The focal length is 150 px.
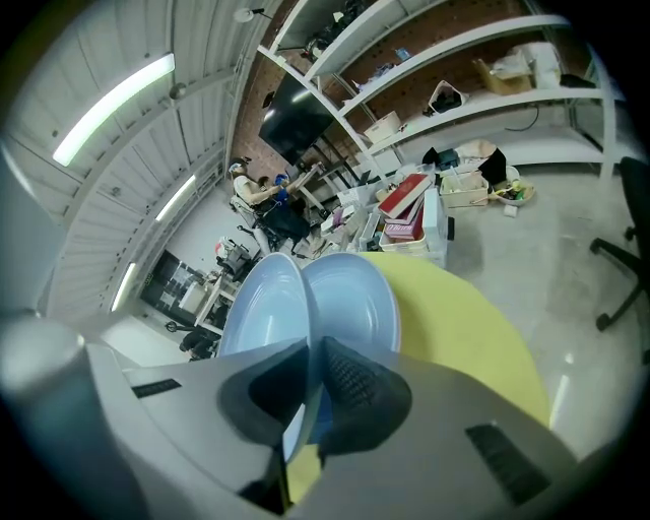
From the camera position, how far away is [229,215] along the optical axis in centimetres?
447.3

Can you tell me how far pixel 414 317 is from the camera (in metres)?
0.137

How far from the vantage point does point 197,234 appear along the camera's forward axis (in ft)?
13.050

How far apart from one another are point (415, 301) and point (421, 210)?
29.39 inches

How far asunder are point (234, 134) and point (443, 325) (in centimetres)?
416.0

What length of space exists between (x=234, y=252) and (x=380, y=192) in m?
2.915

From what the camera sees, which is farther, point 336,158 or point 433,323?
point 336,158

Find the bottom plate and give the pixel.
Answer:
(359, 293)

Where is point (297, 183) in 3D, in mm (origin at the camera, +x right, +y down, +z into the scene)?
(-353, -1163, 2078)

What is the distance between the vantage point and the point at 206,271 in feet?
13.680

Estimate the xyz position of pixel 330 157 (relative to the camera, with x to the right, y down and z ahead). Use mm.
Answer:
(139, -1553, 2006)

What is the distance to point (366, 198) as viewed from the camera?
1.303m

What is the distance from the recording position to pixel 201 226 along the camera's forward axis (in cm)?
403.0

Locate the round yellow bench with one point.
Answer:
[461, 329]

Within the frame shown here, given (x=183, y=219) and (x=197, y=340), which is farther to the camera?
(x=183, y=219)

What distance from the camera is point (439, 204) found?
0.564 metres

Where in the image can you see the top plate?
(260, 305)

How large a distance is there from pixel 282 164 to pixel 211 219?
3171 mm

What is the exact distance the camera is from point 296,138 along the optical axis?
5.238 ft
